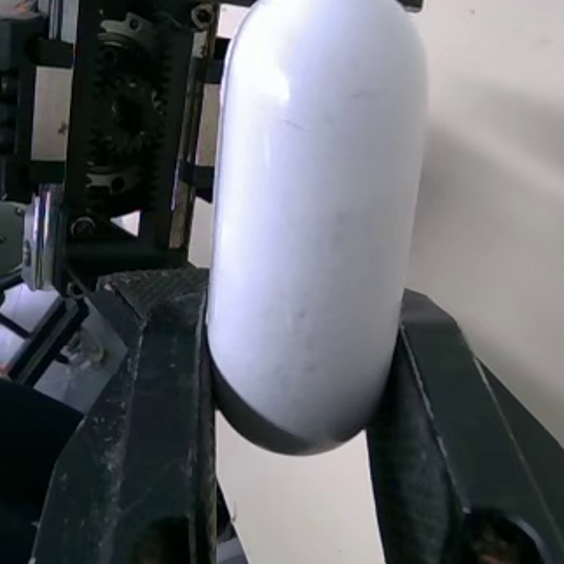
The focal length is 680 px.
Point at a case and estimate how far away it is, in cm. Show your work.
Pixel: (320, 201)
Opposite edges: (213, 205), (413, 223)
Size in the image = √((413 − 213)² + (223 − 205)²) = 201 px
Physical size ≈ 2.1 cm
Depth = focal length × physical size ÷ size in the image = 680 × 2.1 ÷ 201 = 7.1 cm
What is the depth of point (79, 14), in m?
0.137
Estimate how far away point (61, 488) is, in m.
0.061
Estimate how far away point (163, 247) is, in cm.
16.5
